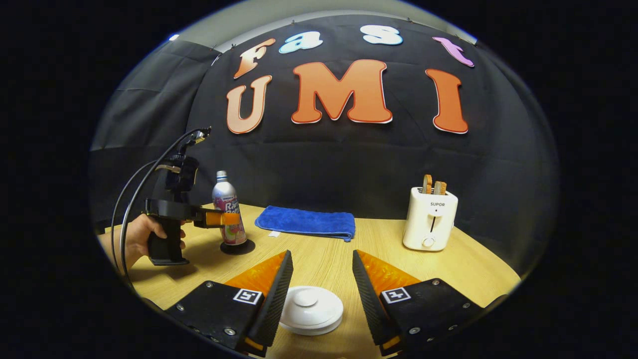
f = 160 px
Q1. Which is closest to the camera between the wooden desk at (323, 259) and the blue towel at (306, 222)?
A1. wooden desk

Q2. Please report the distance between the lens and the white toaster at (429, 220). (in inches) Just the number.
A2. 12

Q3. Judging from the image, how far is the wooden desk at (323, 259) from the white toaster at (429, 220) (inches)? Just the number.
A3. 11

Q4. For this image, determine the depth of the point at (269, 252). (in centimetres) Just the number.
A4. 35

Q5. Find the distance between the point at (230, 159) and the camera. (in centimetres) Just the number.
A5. 70

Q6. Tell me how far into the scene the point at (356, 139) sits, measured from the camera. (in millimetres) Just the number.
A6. 520

